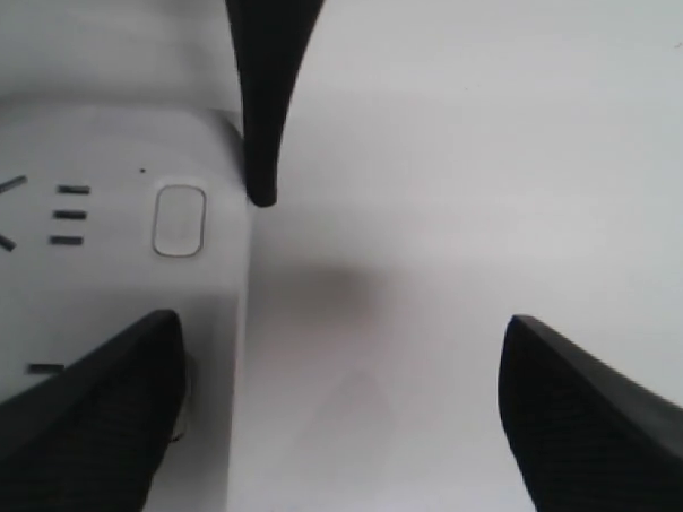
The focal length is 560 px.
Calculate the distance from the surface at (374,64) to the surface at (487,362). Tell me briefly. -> Looks like 105 millimetres.
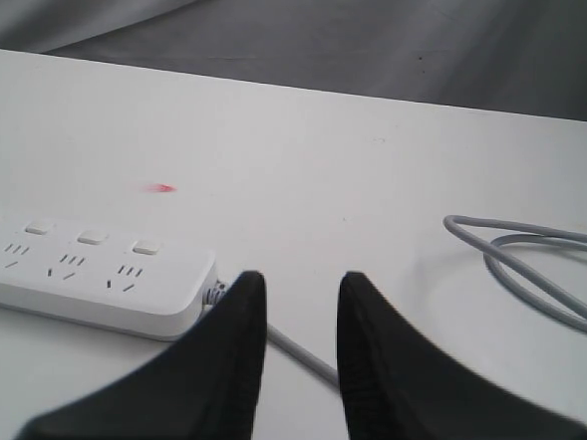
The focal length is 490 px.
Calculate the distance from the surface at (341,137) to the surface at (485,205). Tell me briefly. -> Looks like 177 millimetres.
